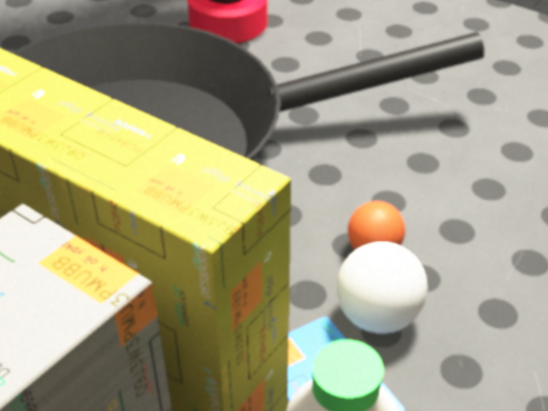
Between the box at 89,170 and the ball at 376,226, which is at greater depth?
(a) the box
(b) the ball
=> (b)
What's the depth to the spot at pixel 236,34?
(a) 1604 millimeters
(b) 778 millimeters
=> (b)
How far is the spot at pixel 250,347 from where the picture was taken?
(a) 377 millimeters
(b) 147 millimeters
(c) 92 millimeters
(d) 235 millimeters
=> (a)
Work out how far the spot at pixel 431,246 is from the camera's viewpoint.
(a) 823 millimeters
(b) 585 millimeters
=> (b)
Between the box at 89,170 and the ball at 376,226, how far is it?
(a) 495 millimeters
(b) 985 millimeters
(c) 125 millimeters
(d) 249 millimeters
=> (d)
